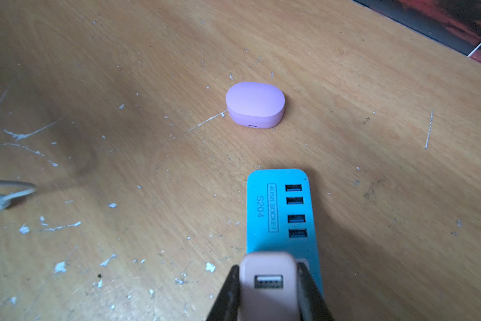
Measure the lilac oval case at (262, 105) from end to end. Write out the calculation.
Physical size ≈ 5.7 cm
Edge pixels: (226, 101), (283, 108)
Size in the image = √((283 − 226)² + (108 − 101)²) = 57 px
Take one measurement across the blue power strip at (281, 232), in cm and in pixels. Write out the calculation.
Physical size ≈ 4.6 cm
Edge pixels: (246, 237), (314, 228)
Size in the image = √((314 − 246)² + (237 − 228)²) = 69 px
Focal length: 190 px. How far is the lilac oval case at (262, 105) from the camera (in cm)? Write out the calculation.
Depth = focal length × physical size ÷ size in the image = 190 × 5.7 ÷ 57 = 19.0 cm
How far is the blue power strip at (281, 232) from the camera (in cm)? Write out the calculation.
Depth = focal length × physical size ÷ size in the image = 190 × 4.6 ÷ 69 = 12.7 cm
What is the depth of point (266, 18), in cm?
28.8
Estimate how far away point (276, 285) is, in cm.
7.8
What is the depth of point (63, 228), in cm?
16.0
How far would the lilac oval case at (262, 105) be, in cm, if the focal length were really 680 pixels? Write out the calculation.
Depth = focal length × physical size ÷ size in the image = 680 × 5.7 ÷ 57 = 68.0 cm
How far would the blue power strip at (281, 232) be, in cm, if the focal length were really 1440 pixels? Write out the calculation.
Depth = focal length × physical size ÷ size in the image = 1440 × 4.6 ÷ 69 = 96.0 cm
